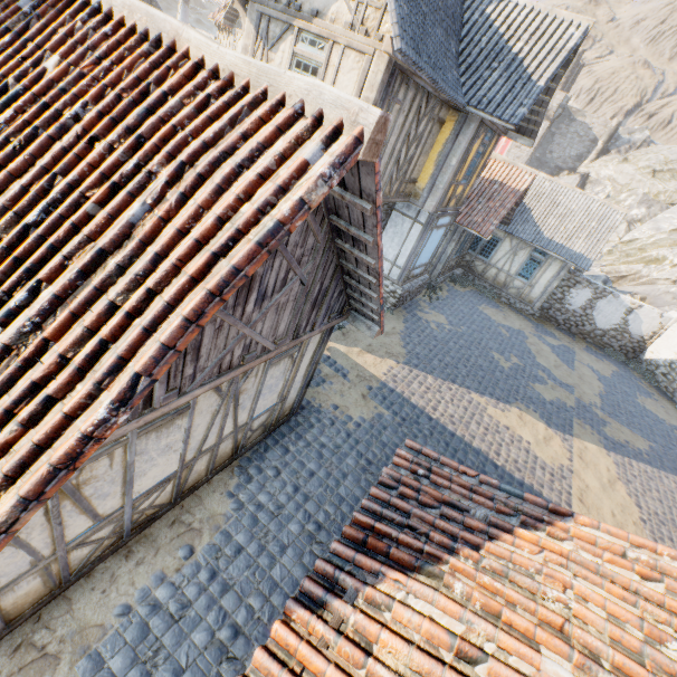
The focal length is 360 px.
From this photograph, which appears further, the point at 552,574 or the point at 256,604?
the point at 256,604

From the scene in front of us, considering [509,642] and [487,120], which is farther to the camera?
[487,120]

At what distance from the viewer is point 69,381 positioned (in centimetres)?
215

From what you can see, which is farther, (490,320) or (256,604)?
(490,320)

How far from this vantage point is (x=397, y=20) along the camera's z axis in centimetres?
652

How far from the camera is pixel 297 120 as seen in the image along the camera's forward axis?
270 cm

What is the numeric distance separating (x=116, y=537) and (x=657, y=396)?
2268cm

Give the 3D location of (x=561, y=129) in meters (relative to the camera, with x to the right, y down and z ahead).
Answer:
(27.88, -26.18, 45.91)

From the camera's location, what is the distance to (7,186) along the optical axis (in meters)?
2.84

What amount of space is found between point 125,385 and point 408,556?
2.56 metres

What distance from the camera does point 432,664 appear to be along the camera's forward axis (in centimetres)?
232

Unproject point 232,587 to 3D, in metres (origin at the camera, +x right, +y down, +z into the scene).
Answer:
(-1.55, 3.65, 5.14)

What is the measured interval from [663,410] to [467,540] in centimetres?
1911

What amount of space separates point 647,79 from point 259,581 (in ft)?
340

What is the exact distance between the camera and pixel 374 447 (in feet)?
27.4

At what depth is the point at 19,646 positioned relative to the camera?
394 centimetres

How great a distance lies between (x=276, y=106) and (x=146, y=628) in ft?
19.9

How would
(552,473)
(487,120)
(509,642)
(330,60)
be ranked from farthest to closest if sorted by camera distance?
(487,120), (552,473), (330,60), (509,642)

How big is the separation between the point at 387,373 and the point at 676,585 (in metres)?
8.17

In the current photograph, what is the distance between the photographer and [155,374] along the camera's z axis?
216cm

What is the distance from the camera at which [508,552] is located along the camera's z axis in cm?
307

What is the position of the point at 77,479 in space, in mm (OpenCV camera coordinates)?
(-2627, 1426, 3516)

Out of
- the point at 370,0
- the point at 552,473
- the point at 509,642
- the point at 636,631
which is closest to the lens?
the point at 509,642
